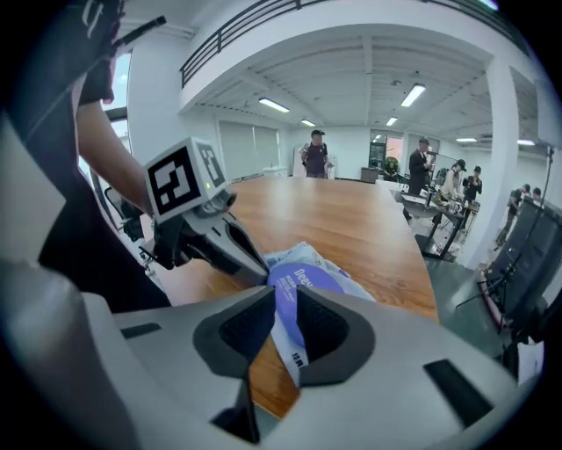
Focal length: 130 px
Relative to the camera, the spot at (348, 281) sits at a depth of 0.144 m.
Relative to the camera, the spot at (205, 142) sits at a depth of 0.125 m.
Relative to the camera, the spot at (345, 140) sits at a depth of 5.142 m.
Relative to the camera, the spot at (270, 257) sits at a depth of 0.217 m.
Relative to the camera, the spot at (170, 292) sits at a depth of 0.171 m.
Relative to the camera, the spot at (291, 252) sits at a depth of 0.219 m.
